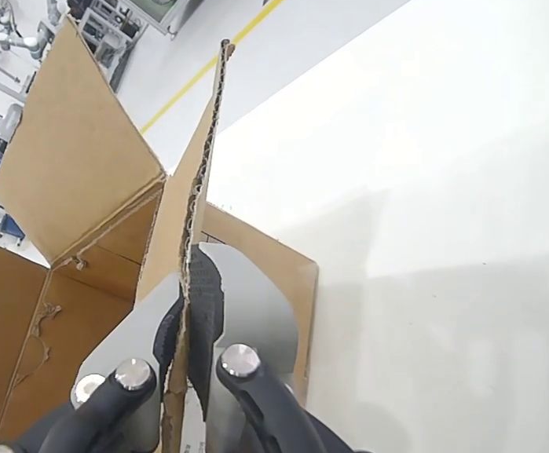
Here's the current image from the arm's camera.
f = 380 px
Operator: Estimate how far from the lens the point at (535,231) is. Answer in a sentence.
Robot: In this image, the depth of the point at (535,231) is roughly 239 mm.
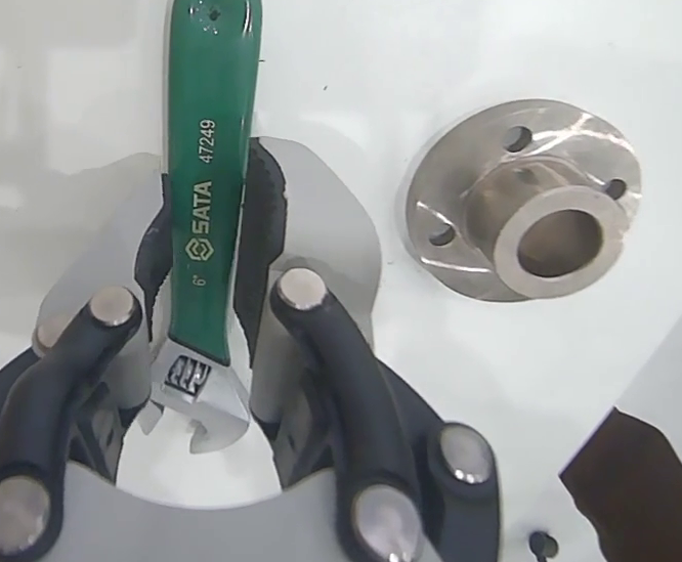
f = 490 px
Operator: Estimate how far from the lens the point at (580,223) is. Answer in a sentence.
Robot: In this image, the depth of the point at (580,223) is roughly 131 mm.
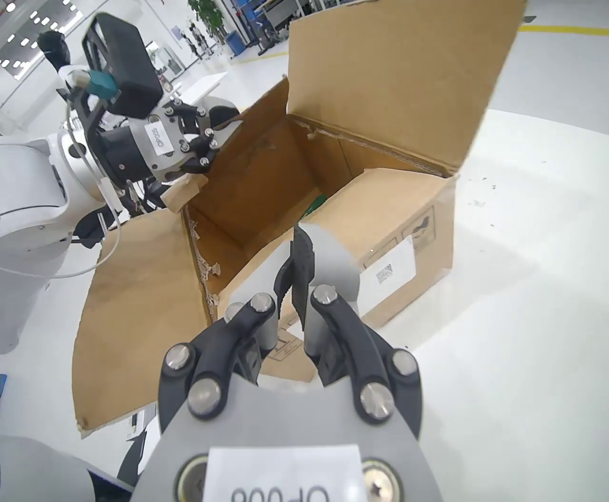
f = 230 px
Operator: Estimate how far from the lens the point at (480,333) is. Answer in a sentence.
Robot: In this image, the depth of the point at (480,333) is roughly 232 mm.
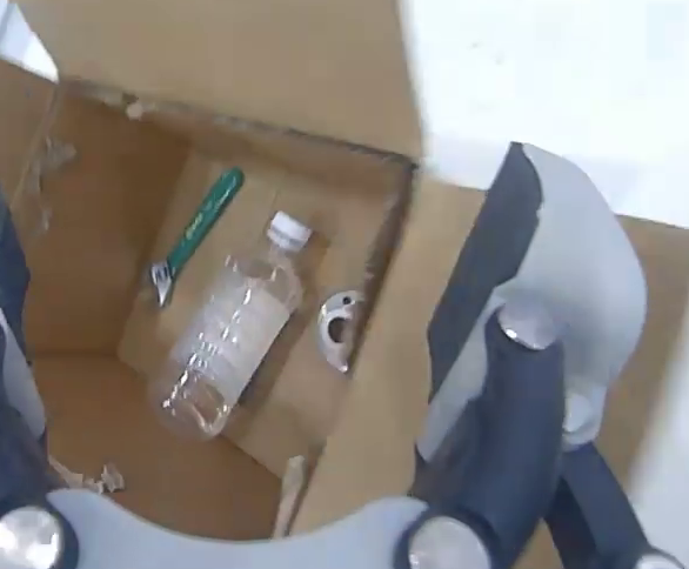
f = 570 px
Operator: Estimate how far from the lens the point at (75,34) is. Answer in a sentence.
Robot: In this image, the depth of the point at (75,34) is roughly 301 mm.
